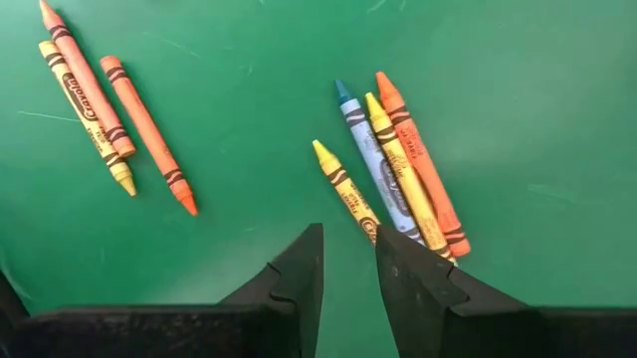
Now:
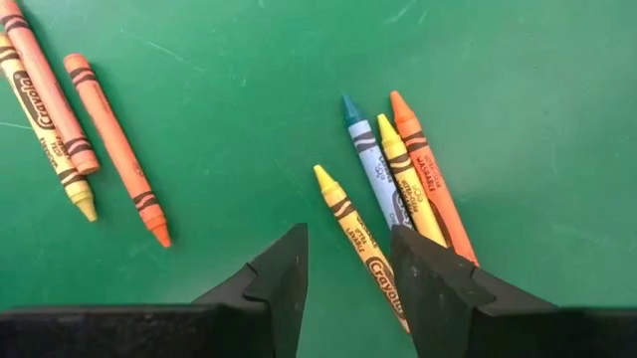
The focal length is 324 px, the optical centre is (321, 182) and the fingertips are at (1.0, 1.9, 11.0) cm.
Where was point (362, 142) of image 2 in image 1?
[353, 118]
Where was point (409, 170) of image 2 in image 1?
[394, 141]
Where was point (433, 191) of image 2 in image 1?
[415, 158]
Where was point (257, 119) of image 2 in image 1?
[262, 103]
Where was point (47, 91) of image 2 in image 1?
[89, 89]
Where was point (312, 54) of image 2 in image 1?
[306, 43]
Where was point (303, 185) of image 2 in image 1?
[304, 158]
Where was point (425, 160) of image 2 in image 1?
[408, 131]
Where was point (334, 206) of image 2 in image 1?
[330, 174]
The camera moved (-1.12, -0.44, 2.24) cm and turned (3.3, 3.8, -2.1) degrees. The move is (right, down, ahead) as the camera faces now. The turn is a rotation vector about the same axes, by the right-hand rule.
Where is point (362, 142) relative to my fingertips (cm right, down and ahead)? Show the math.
In image 1: (353, 118)
Lens distortion: small
Without the rotation = (353, 118) rotated by (-3.3, -3.8, 2.1) degrees = (333, 138)
Parallax in x = 333 − 362 = -29 px
Pixels from centre = 333 − 321 = 12 px
Depth = (focal length × move right − pixels from centre × move ahead) ÷ parallax = (324 × (-1.12) − 12 × 2.24) ÷ (-29) = (-362.88 − 26.88) ÷ (-29) = -389.76 ÷ (-29) = 13.4 cm
Right of the camera = (x − centre x) × depth ÷ focal length = (362 − 321) × 13.4 ÷ 324 = 1.7 cm
Down from the camera = (y − centre y) × depth ÷ focal length = (142 − 182) × 13.4 ÷ 324 = -1.7 cm
Offset = (right, down, depth) − fingertips = (1.7, -1.7, 13.4) − (1.0, 1.9, 11.0) = (0.7, -3.6, 2.4) cm
If I closed now, would that point be between the fingertips? no
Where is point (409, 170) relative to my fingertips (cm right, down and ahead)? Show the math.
In image 1: (394, 141)
Lens distortion: small
Without the rotation = (394, 141) rotated by (-3.3, -3.8, 2.1) degrees = (372, 163)
Parallax in x = 372 − 409 = -37 px
Pixels from centre = 372 − 321 = 51 px
Depth = (focal length × move right − pixels from centre × move ahead) ÷ parallax = (324 × (-1.12) − 51 × 2.24) ÷ (-37) = (-362.88 − 114.24) ÷ (-37) = -477.12 ÷ (-37) = 12.9 cm
Right of the camera = (x − centre x) × depth ÷ focal length = (409 − 321) × 12.9 ÷ 324 = 3.5 cm
Down from the camera = (y − centre y) × depth ÷ focal length = (170 − 182) × 12.9 ÷ 324 = -0.5 cm
Offset = (right, down, depth) − fingertips = (3.5, -0.5, 12.9) − (1.0, 1.9, 11.0) = (2.5, -2.4, 1.9) cm
If I closed now, would that point be between the fingertips? no
